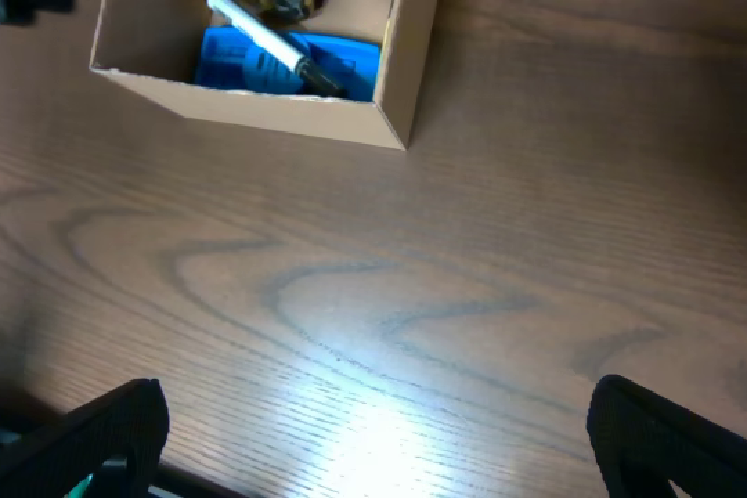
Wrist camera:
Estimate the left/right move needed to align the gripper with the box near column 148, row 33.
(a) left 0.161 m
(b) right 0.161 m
(a)
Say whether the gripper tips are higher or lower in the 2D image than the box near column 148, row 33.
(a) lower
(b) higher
(a)
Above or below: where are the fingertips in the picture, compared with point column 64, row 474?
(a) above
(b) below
(a)
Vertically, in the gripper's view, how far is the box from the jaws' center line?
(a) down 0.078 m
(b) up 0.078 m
(b)
